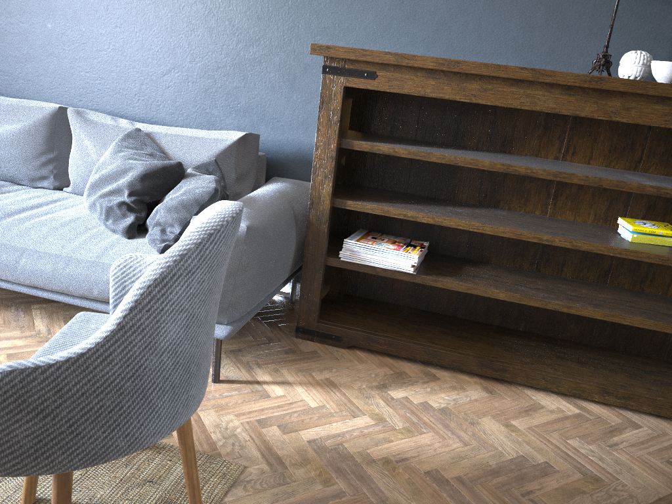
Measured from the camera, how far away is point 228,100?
2687mm

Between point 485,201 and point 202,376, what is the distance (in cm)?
160

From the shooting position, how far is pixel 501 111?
2.35m

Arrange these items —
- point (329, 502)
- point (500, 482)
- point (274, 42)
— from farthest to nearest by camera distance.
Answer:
point (274, 42) → point (500, 482) → point (329, 502)

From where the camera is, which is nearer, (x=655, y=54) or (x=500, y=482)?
(x=500, y=482)

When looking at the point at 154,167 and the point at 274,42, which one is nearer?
the point at 154,167

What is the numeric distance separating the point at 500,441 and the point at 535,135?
121 centimetres

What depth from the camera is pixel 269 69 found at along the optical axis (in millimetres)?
2597

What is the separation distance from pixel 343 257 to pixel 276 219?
13.6 inches

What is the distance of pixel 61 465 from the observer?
1039mm

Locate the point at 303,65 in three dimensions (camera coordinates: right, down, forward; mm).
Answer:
(-143, -857, 2553)

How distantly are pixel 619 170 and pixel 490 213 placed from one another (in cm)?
51

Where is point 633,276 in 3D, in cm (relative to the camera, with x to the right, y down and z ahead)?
(122, 6, 239)

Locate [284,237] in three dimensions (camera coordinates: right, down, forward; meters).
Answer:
(-0.19, -0.09, 2.20)

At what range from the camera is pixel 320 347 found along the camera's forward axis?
240cm

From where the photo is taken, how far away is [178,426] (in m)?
1.21

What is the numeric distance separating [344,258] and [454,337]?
1.89ft

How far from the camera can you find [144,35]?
8.89 feet

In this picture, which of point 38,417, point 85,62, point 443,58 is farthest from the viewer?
point 85,62

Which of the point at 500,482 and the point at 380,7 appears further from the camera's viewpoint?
the point at 380,7

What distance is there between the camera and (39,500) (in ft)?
4.74

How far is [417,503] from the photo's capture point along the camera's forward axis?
1595mm

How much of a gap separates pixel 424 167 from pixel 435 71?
21.3 inches
